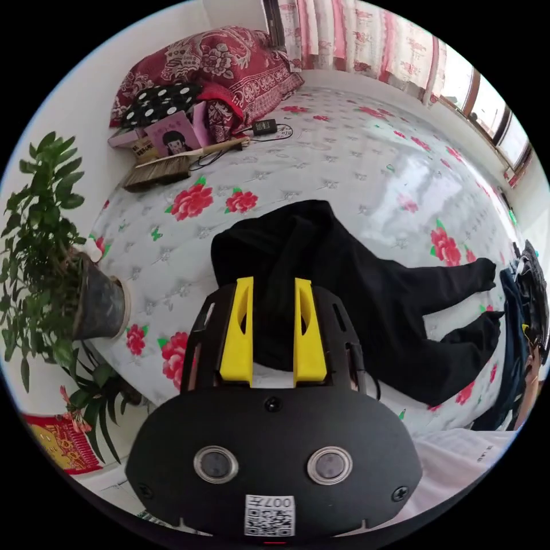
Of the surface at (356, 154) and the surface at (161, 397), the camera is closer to the surface at (161, 397).
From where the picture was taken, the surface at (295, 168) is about 45.3 cm away.
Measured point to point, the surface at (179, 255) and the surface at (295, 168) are 44.6 cm apart.
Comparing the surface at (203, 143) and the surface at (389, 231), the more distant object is the surface at (203, 143).
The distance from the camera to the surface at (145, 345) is 32.2 cm.
